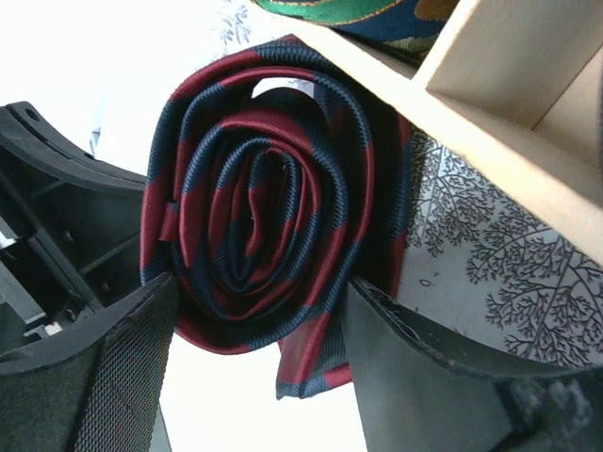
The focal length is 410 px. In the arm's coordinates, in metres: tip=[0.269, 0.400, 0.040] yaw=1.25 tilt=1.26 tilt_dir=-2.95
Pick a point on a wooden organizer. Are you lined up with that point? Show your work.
Wooden organizer: pixel (499, 93)
Spot straight below the gripper: (258, 280)
Offset right in the image ~ 0.083 m
Offset up in the image ~ 0.041 m
Image right, in the arm's axes = (cos(yaw), sin(yaw)) = (cos(1.25), sin(1.25)) = (0.315, 0.949)
Image up, in the arm's axes = (-sin(yaw), cos(yaw)) = (-0.949, 0.315)
Move = offset right * image right + offset up * image up = 0.083 * (0.315, 0.949) + 0.041 * (-0.949, 0.315) = (-0.013, 0.092) m
Target = tip + move = (0.269, 0.400) + (-0.013, 0.092) = (0.256, 0.492) m
Length of the move = sqrt((-0.013)**2 + 0.092**2) = 0.093 m
Lined up (within 0.02 m)? 0.093 >= 0.02, so no
